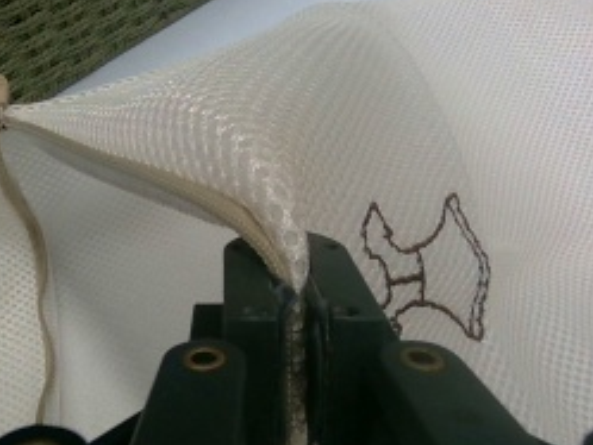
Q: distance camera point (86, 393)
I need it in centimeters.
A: 22.8
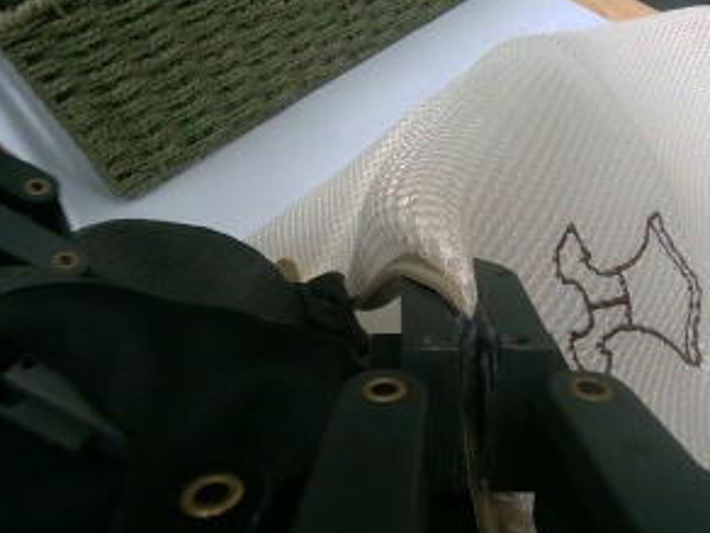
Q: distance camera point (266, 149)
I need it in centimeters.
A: 35.8
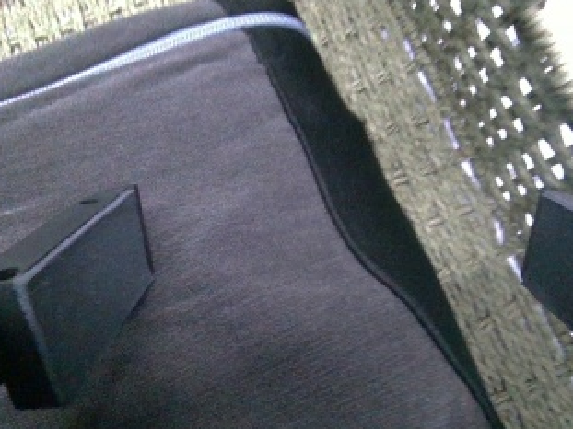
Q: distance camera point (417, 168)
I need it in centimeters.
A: 17.1
